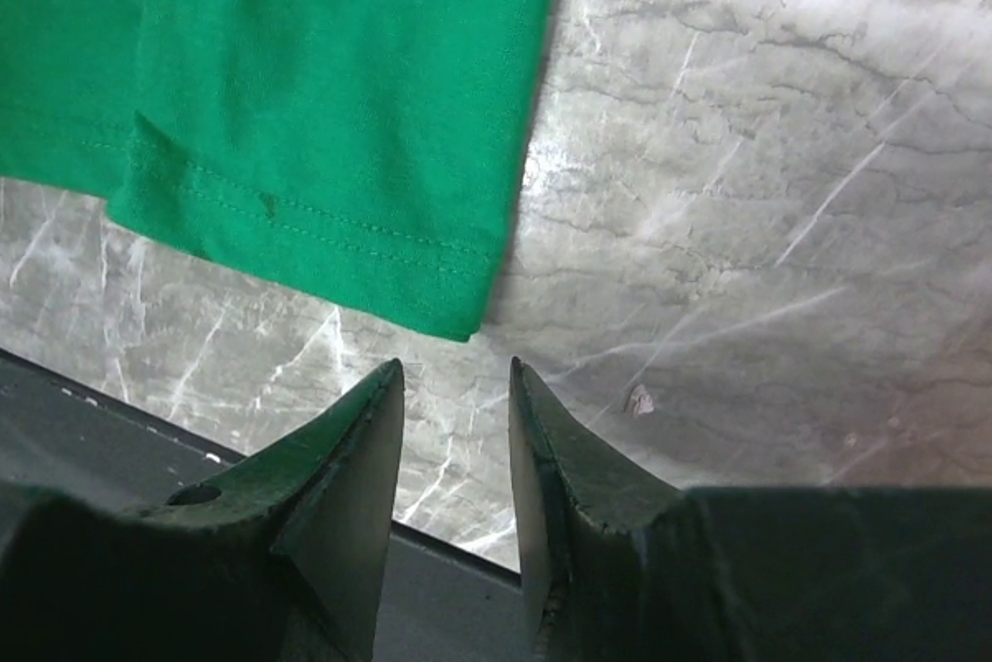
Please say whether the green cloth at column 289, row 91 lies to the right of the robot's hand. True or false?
false
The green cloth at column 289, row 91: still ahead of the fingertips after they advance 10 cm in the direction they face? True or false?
false
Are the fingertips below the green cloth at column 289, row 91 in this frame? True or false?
true
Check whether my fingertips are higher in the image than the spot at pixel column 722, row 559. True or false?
true
